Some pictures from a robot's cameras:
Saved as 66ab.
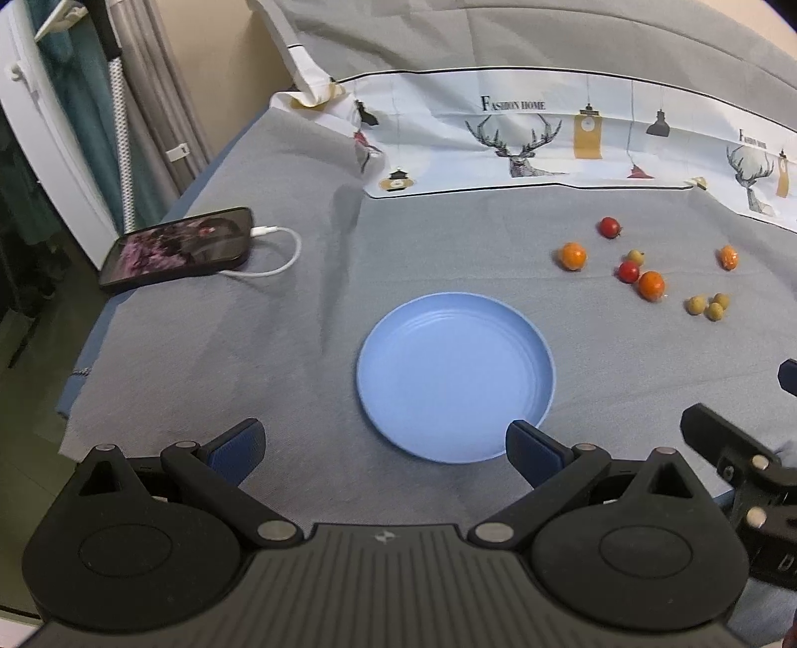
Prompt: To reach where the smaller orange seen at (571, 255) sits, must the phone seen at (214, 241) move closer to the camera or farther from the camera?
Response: farther

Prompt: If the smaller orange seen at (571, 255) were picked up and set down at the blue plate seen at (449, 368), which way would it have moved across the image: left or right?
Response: left

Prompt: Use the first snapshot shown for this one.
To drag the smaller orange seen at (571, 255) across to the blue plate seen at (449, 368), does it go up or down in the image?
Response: down

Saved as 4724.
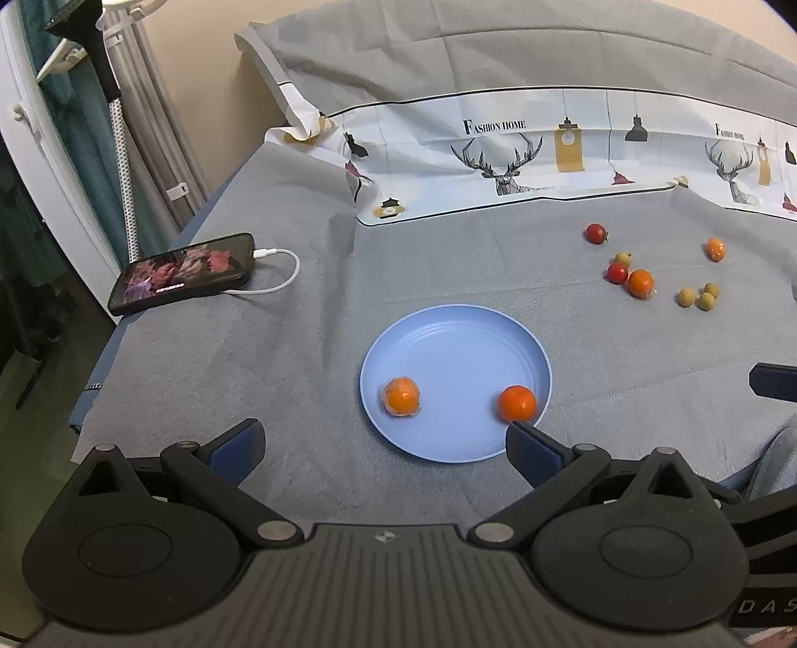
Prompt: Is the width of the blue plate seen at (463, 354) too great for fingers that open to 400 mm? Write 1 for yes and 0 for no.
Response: 0

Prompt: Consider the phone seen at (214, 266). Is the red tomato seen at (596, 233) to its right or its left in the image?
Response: right

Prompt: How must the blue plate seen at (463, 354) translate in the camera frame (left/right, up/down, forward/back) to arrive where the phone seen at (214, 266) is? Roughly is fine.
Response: left: 245 mm; up: 85 mm; back: 86 mm

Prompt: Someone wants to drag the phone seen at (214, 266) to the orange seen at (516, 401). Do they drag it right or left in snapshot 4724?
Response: right

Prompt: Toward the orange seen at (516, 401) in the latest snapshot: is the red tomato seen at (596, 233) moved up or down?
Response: down

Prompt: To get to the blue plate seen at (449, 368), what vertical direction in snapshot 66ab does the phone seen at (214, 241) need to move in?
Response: down

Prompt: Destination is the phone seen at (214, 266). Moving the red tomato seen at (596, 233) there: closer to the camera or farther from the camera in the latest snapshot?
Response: closer

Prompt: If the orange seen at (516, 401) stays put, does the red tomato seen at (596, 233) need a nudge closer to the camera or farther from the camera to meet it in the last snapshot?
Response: closer

